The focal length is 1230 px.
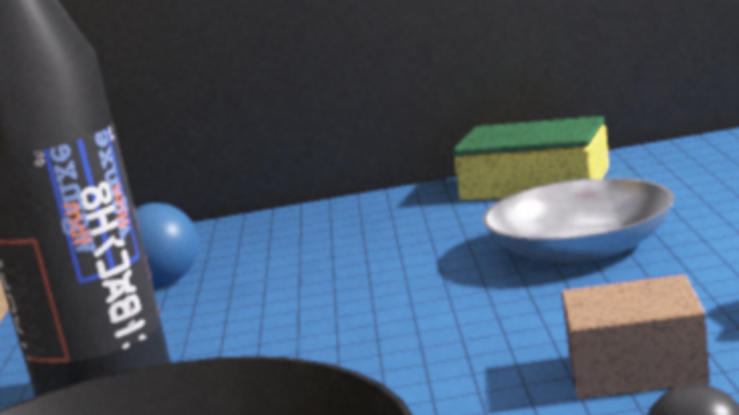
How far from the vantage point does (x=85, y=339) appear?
2.061 feet

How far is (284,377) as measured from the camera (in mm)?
571

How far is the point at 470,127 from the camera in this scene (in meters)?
1.001

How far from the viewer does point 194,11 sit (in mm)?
967

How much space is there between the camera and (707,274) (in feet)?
2.326

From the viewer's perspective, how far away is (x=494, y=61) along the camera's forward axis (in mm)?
988

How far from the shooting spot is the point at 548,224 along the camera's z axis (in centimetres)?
82.1

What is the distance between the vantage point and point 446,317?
0.713 meters

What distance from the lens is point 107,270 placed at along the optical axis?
24.70 inches
